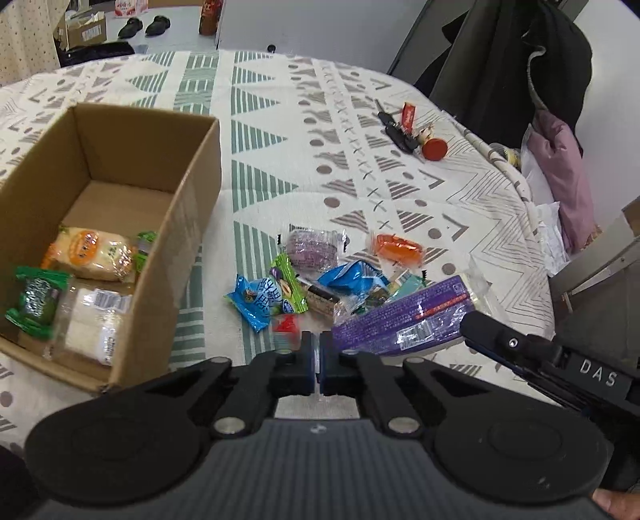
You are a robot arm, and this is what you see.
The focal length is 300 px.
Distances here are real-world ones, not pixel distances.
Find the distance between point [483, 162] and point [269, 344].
Approximately 16.4 in.

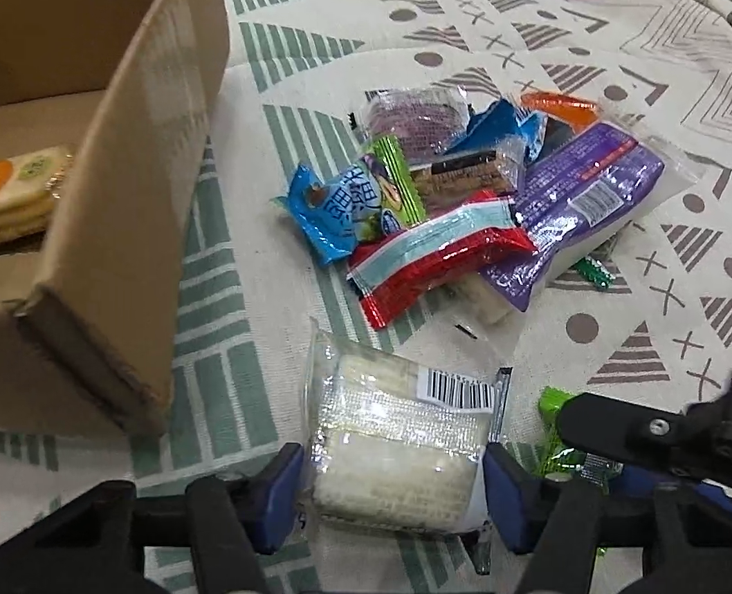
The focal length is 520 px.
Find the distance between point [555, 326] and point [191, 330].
Approximately 5.8 in.

